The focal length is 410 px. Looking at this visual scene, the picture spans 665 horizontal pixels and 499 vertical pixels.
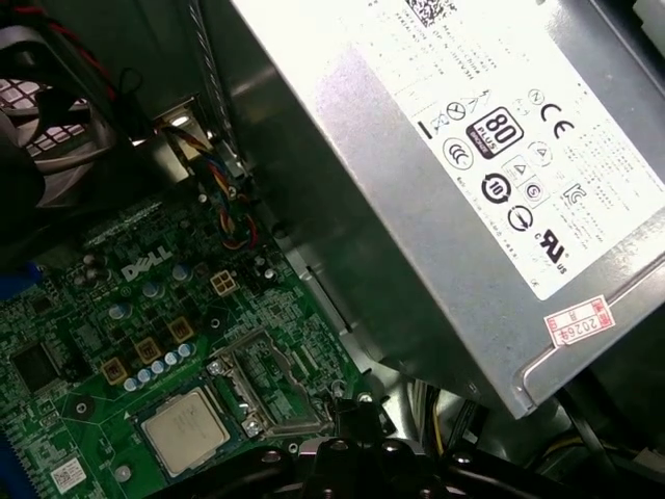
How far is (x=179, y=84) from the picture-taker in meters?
0.178

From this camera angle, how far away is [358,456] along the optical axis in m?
0.099

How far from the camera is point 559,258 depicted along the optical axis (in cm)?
8.8

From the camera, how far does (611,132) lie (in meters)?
0.095

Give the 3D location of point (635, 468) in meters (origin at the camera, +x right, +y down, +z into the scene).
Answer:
(0.148, 0.104, 0.198)

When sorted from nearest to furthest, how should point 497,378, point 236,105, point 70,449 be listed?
point 497,378
point 236,105
point 70,449

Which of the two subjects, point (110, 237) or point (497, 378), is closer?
point (497, 378)

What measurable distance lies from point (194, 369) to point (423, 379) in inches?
4.94

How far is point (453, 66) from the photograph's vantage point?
0.093m

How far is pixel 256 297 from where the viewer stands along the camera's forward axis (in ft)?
0.722

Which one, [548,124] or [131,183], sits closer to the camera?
[548,124]

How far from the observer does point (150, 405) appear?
0.203m

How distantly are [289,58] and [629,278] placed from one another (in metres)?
0.089

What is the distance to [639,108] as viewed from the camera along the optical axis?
0.097 meters

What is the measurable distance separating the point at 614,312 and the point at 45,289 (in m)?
0.242

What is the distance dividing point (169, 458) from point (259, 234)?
120 millimetres

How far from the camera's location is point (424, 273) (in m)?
0.085

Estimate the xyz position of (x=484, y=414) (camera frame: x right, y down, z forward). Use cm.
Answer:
(8.5, 9.0, 22.9)

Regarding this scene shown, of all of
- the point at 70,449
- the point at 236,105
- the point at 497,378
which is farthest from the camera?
the point at 70,449

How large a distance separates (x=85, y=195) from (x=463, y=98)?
145mm

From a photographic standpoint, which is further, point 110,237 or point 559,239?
point 110,237

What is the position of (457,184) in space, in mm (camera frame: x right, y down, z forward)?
(27, -15, 89)

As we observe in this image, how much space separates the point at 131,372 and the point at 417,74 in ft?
0.631
